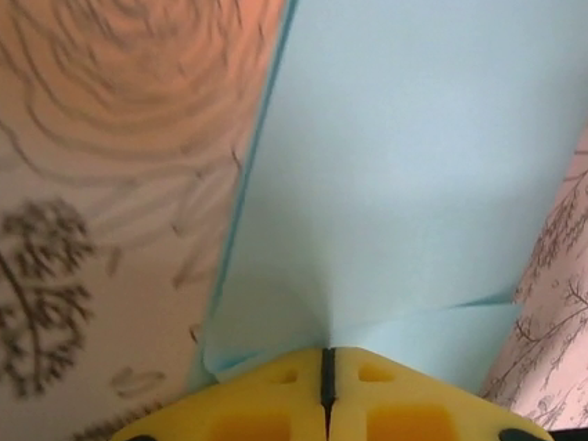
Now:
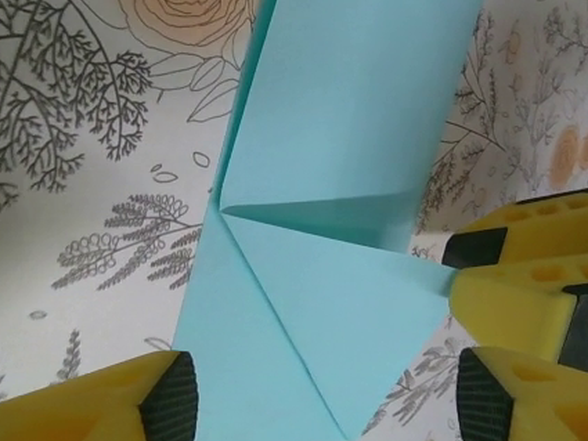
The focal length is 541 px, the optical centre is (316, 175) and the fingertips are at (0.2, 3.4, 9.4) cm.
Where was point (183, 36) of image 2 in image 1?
[150, 143]
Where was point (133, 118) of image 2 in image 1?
[61, 317]
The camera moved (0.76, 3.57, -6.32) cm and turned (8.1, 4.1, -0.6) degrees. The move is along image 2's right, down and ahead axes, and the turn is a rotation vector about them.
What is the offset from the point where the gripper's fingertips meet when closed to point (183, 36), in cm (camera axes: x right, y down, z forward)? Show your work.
In image 1: (150, 143)
Lens distortion: small
Corrected for the turn = (150, 143) rotated by (-8.1, -4.1, 0.6) degrees = (106, 218)
Disparity in y = 218 - 36 = 182 px
Pixels from centre = 218 - 175 = 43 px
Depth = (focal length * move down - pixels from centre * move ahead) / disparity = (541 * 3.57 - 43 * (-6.32)) / 182 = (1931.37 - (-271.76)) / 182 = 2203.13 / 182 = 12.1 cm
Right of the camera = (x - centre x) * depth / focal length = (183 - 316) * 12.1 / 541 = -3.0 cm
Down from the camera = (y - centre y) * depth / focal length = (36 - 175) * 12.1 / 541 = -3.1 cm
From the fingertips = (right, down, depth) - fingertips = (-3.0, -3.1, 12.1) - (0.2, 3.4, 9.4) = (-3.2, -6.5, 2.7) cm
Would closing now pinch that exact spot? no
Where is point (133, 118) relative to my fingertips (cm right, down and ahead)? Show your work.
In image 1: (61, 317)
Lens distortion: small
Corrected for the turn = (61, 317) rotated by (-8.1, -4.1, 0.6) degrees = (-5, 407)
Disparity in y = 407 - 118 = 289 px
Pixels from centre = 407 - 175 = 232 px
Depth = (focal length * move down - pixels from centre * move ahead) / disparity = (541 * 3.57 - 232 * (-6.32)) / 289 = (1931.37 - (-1466.24)) / 289 = 3397.61 / 289 = 11.8 cm
Right of the camera = (x - centre x) * depth / focal length = (133 - 316) * 11.8 / 541 = -4.0 cm
Down from the camera = (y - centre y) * depth / focal length = (118 - 175) * 11.8 / 541 = -1.2 cm
From the fingertips = (right, down, depth) - fingertips = (-4.0, -1.2, 11.8) - (0.2, 3.4, 9.4) = (-4.2, -4.6, 2.4) cm
Would closing now pinch that exact spot? no
